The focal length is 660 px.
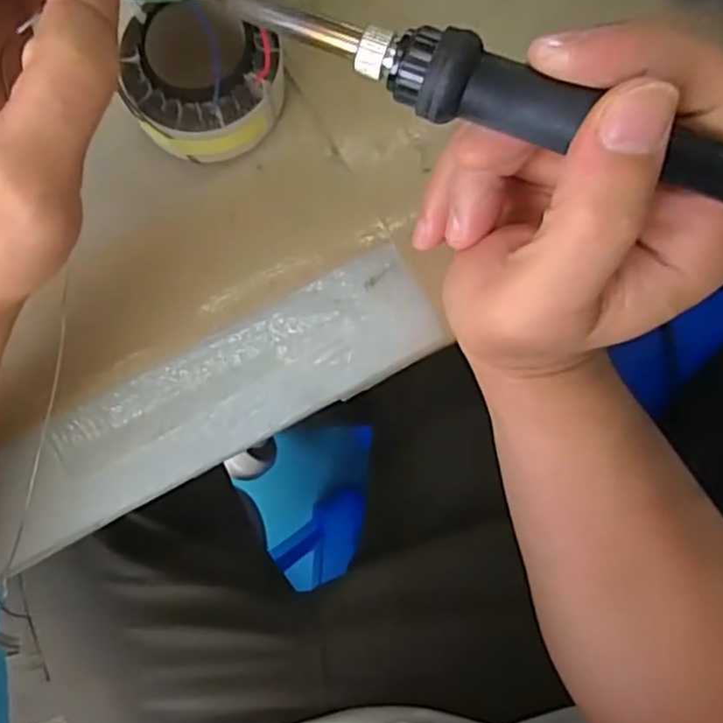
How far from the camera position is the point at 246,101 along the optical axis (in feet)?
0.874

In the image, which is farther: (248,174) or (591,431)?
(248,174)

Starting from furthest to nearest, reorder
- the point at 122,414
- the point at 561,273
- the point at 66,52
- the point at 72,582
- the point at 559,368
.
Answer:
the point at 72,582
the point at 122,414
the point at 559,368
the point at 561,273
the point at 66,52

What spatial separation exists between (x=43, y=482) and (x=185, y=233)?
125 millimetres

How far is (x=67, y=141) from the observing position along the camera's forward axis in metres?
0.158

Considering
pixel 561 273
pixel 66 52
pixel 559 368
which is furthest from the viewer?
pixel 559 368

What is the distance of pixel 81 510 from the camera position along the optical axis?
26.9cm

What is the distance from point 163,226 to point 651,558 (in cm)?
24.5

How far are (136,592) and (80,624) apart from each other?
4.0cm

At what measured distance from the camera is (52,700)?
1.251 ft

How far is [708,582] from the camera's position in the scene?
0.292 m

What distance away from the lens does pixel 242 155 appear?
28.7 centimetres

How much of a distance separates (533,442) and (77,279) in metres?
0.203

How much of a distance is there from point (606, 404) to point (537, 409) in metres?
0.024

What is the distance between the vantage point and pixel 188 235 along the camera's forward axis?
28.7cm

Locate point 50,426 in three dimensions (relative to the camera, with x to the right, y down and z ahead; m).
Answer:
(-0.135, 0.028, 0.269)

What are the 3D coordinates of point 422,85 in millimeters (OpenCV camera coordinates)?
(15, -71, 176)

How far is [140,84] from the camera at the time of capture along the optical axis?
258mm

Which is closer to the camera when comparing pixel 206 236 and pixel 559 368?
pixel 559 368

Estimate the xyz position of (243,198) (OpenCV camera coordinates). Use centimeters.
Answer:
(-5.3, -7.2, 28.9)

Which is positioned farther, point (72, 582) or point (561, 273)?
point (72, 582)

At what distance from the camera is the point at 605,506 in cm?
28.1

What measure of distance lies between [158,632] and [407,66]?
0.344m
